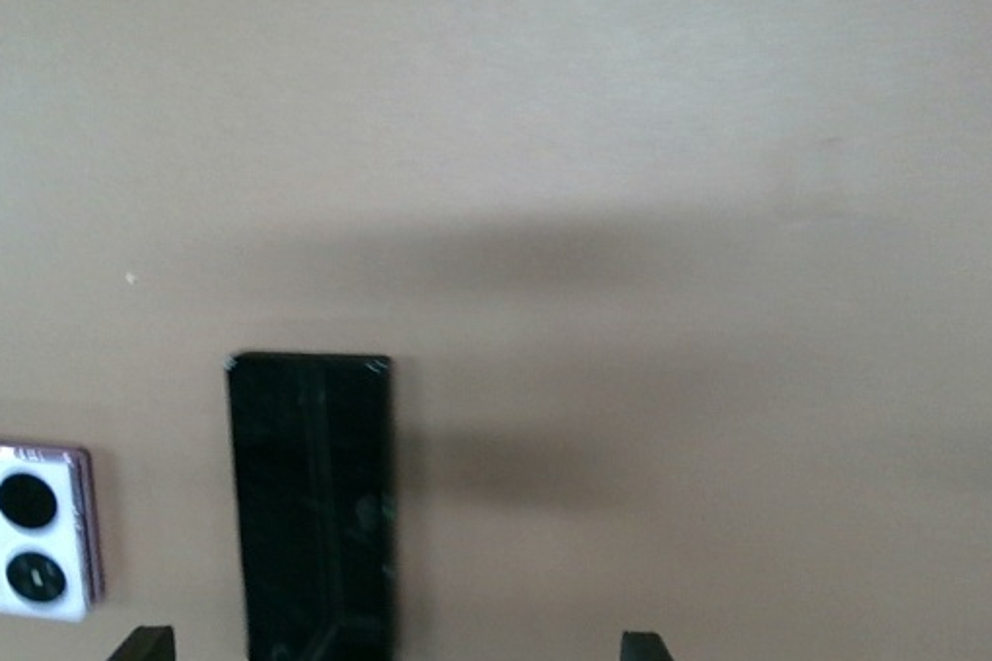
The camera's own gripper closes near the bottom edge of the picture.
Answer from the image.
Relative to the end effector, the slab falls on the left.
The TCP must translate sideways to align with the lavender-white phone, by 19.3 centimeters to the left.
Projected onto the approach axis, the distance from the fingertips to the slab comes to 16.5 centimeters.
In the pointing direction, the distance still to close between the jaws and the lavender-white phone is 18.5 centimeters.
